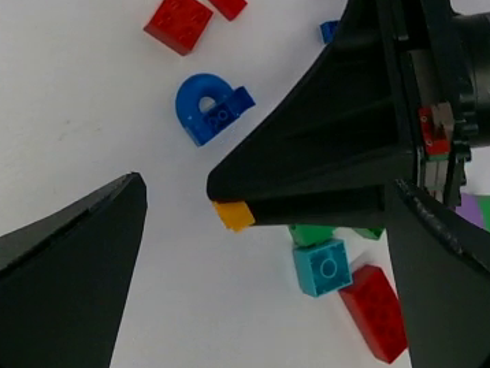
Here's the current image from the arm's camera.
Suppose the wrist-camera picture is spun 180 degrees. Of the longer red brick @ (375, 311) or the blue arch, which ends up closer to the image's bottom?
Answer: the blue arch
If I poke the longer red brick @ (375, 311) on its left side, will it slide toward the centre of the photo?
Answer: no
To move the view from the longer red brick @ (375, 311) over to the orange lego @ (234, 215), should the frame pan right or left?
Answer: left
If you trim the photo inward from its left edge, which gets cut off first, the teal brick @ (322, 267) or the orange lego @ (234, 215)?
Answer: the orange lego
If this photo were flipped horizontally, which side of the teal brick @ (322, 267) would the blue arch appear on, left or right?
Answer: right
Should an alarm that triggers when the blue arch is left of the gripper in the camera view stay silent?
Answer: no
